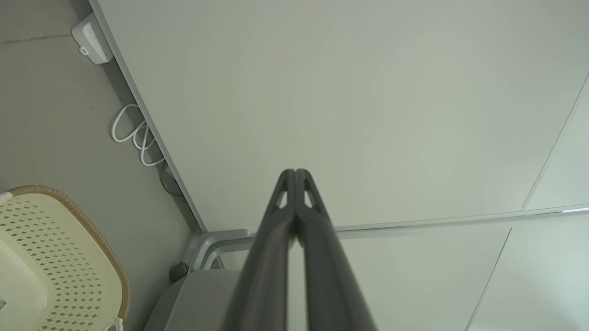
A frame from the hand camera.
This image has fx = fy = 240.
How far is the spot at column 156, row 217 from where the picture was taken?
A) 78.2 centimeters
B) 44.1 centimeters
A
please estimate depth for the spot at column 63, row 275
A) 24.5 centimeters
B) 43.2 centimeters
B
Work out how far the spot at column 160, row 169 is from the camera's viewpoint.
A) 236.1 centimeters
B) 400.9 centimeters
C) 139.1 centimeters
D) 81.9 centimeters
D
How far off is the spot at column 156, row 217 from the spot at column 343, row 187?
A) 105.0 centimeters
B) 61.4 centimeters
B
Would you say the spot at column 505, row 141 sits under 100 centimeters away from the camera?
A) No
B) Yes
B
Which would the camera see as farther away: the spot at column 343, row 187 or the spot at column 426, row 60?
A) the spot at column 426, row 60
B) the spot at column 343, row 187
B
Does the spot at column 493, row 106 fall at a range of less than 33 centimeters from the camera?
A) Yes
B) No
B
